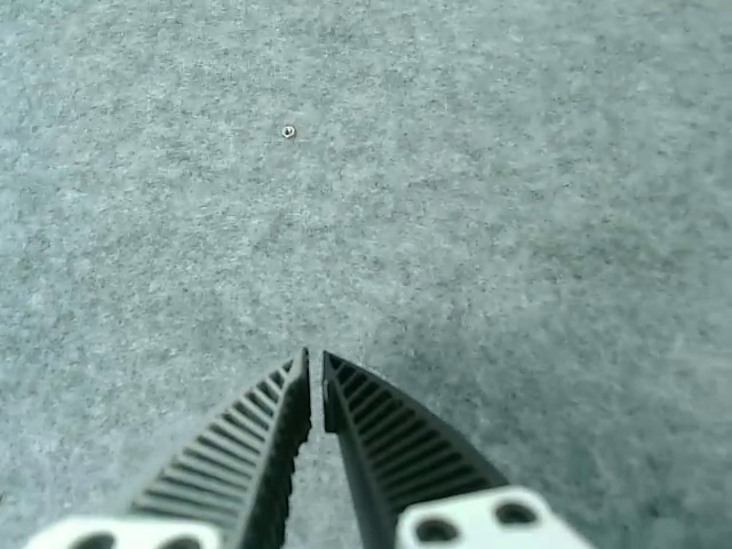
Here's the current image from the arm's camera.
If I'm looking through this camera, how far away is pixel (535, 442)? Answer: Roughly 168 millimetres from the viewpoint.
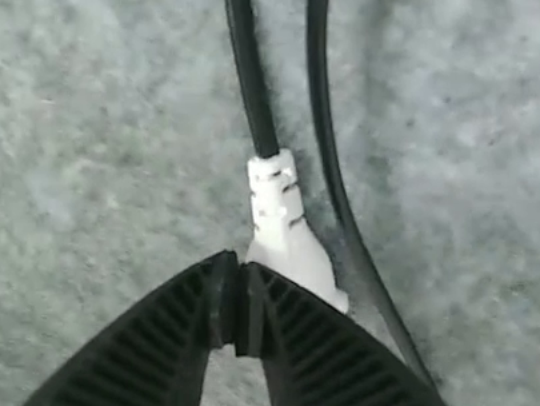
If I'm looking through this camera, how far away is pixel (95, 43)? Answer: Roughly 118 millimetres from the viewpoint.
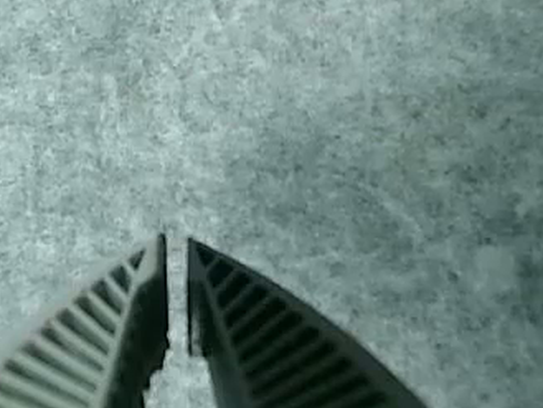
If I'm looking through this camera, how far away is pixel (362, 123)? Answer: Roughly 161 millimetres from the viewpoint.
